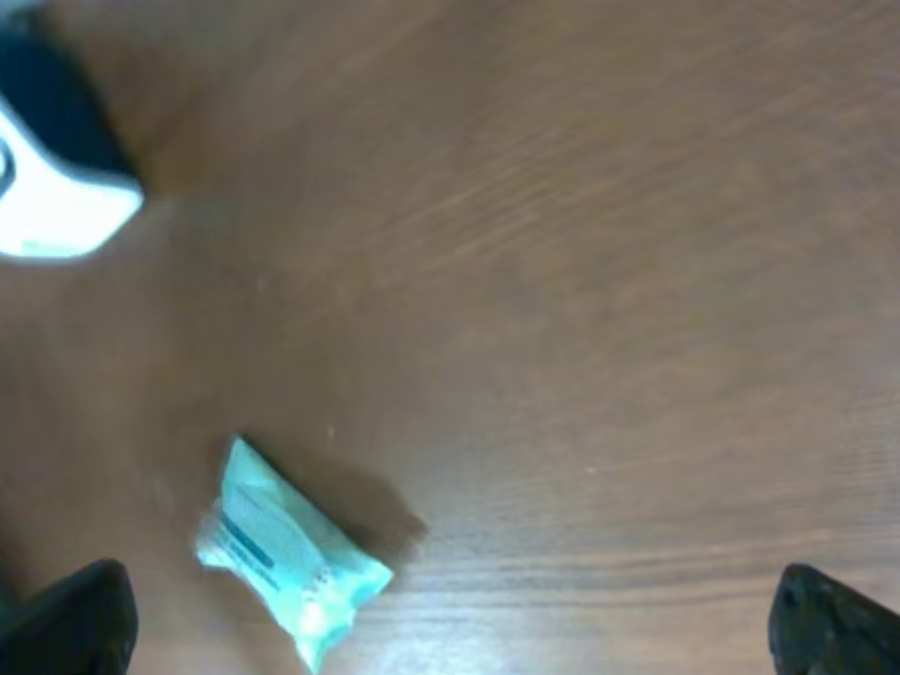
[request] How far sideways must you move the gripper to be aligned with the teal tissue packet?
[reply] 102mm to the left
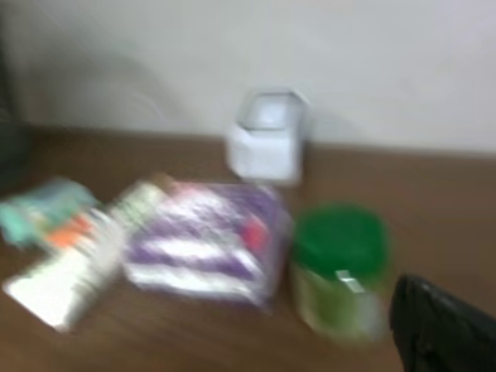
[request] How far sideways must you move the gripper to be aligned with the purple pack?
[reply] 15mm to the right
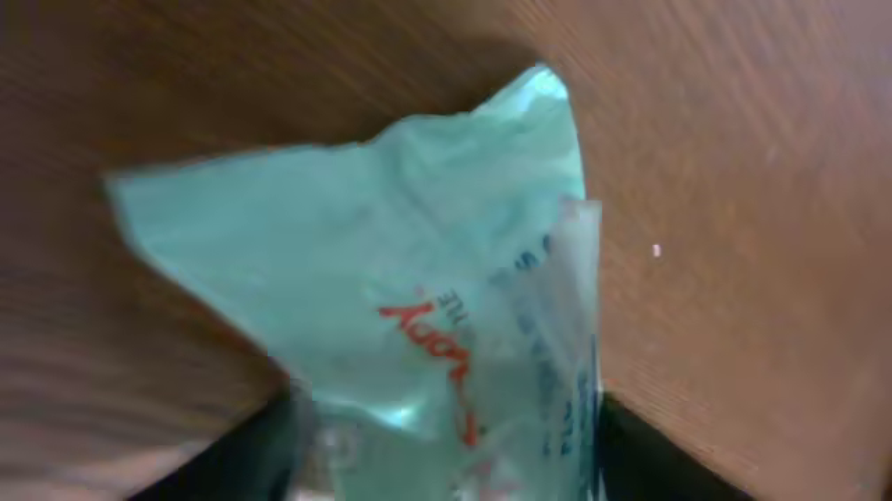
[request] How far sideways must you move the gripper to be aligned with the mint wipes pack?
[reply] 10mm to the left
